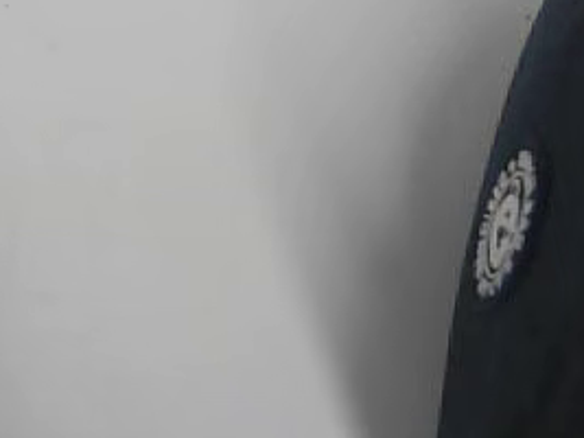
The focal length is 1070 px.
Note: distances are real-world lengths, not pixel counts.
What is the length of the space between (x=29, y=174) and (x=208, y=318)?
67 millimetres

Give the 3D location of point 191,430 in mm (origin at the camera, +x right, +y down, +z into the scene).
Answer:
(-24, 50, 255)

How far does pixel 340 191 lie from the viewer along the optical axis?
29.4cm

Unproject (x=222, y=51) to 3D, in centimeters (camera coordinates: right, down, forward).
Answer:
(-2.1, -5.0, 32.0)

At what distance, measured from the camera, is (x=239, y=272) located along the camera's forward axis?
27.9cm

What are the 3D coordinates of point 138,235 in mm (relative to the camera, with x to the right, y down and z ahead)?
(-41, 4, 284)

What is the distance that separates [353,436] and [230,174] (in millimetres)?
82

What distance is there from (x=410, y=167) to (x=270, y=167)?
0.128ft

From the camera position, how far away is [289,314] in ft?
0.896

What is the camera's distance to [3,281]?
0.274 meters

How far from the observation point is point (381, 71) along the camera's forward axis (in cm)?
31.8

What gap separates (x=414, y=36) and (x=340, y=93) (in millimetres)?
32

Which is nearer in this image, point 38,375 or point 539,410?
point 539,410

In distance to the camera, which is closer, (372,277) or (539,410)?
(539,410)

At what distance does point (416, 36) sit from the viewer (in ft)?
1.071

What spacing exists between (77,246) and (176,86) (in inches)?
2.35

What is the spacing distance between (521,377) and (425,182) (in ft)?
0.356

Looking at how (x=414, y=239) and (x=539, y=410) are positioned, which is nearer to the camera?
(x=539, y=410)

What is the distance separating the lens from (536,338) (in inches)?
7.54

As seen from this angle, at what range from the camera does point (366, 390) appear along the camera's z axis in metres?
0.262

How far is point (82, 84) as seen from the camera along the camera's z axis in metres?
0.311
